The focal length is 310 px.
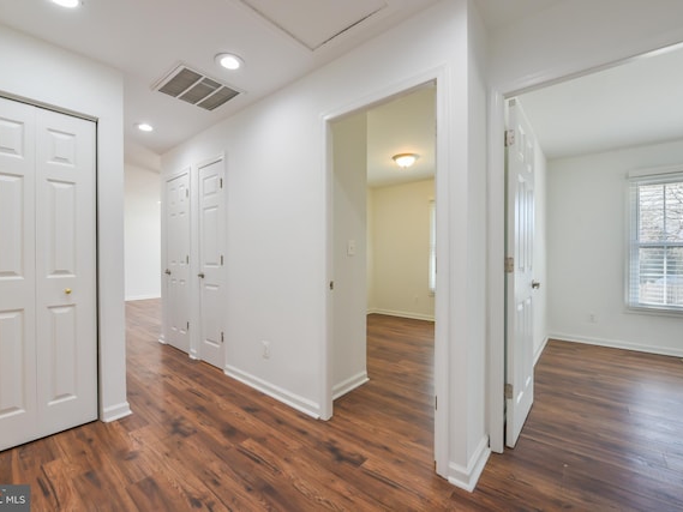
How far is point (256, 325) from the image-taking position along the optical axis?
9.13 ft

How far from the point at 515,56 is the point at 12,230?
3216 mm

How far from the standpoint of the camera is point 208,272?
3316mm

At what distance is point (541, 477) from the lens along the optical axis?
1717 millimetres

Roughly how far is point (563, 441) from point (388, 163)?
13.0 ft

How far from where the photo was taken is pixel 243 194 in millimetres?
2890

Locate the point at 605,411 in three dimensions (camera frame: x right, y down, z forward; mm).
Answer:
(2044, 1210, 2477)

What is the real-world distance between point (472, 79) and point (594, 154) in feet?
12.8

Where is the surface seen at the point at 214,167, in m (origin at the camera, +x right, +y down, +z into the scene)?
(-1.36, -0.94, 3.23)

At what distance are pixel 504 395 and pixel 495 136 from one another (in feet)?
5.30

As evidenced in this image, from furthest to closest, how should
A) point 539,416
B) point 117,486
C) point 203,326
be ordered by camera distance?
point 203,326 > point 539,416 > point 117,486

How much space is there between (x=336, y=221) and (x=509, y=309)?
1.42m

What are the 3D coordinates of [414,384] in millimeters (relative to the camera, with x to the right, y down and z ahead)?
(683, 1209, 2943)

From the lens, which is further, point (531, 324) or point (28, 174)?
point (531, 324)

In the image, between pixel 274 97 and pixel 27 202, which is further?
pixel 274 97

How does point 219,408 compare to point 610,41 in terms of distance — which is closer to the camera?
point 610,41

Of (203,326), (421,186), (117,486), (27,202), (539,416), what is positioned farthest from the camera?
(421,186)

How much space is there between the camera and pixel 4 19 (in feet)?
5.74

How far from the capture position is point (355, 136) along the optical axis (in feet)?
9.30

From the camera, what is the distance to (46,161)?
1.95 metres

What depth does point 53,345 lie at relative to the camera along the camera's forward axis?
1979 mm

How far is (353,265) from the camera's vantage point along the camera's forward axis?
285 cm

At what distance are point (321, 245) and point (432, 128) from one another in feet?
7.23
